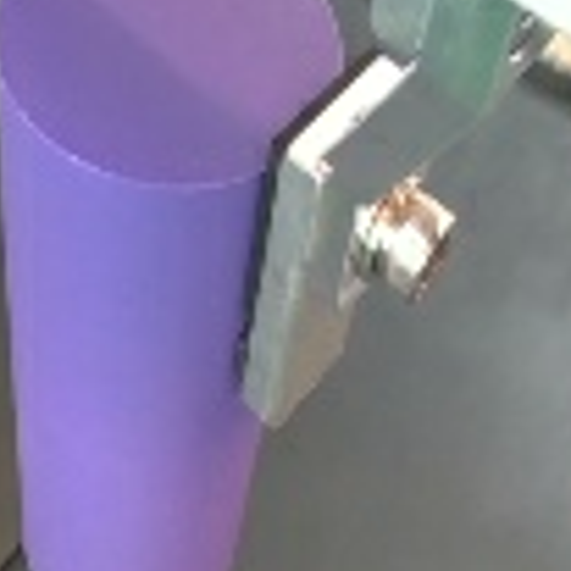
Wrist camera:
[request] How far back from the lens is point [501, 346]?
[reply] 36.1 centimetres
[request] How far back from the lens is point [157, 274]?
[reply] 12.2 centimetres
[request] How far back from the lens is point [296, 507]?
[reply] 37.5 centimetres
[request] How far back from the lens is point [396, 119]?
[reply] 11.3 centimetres
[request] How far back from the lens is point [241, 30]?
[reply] 13.6 centimetres
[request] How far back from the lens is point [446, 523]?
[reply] 35.8 centimetres
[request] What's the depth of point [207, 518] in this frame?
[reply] 16.7 centimetres
